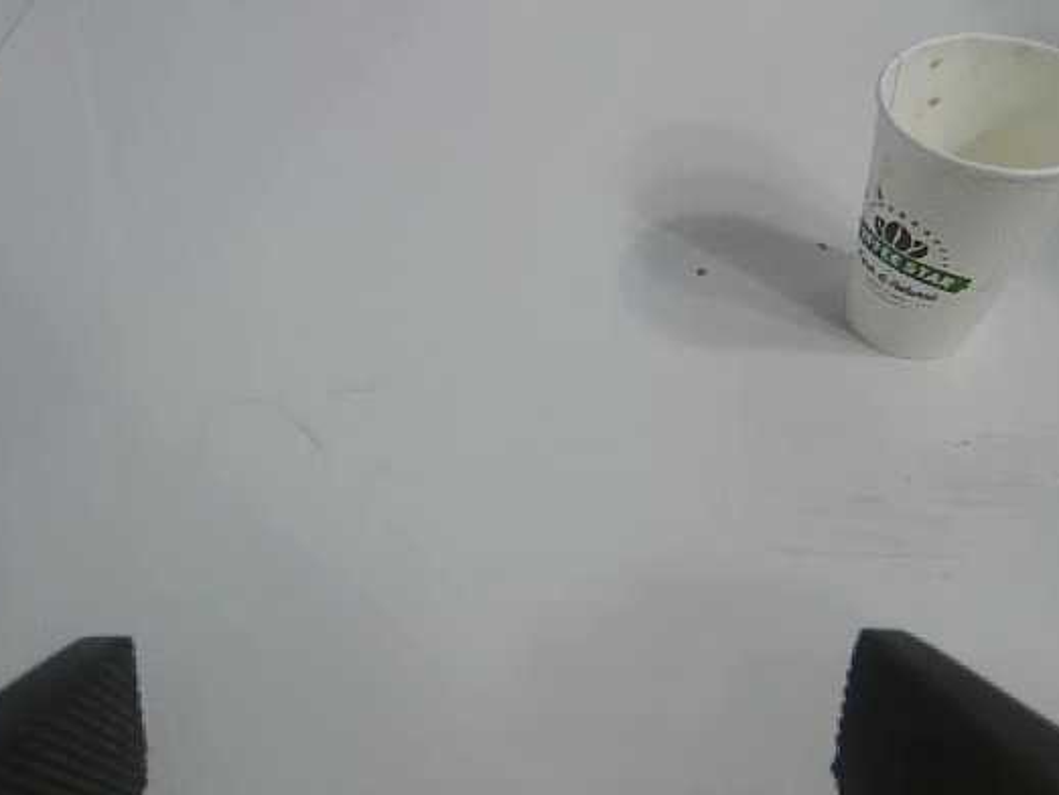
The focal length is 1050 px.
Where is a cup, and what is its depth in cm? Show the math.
Position in the image: (976, 193)
Opposite edges: (876, 120), (1033, 246)
Size in the image = √((1033 − 876)² + (246 − 120)²) = 201 px
Real size ≈ 7.7 cm
Distance from the camera = focal length × real size / size in the image = 1050 × 7.7 / 201 = 40.2 cm
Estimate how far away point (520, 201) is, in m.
0.529
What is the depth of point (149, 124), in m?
0.570
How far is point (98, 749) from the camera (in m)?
0.111
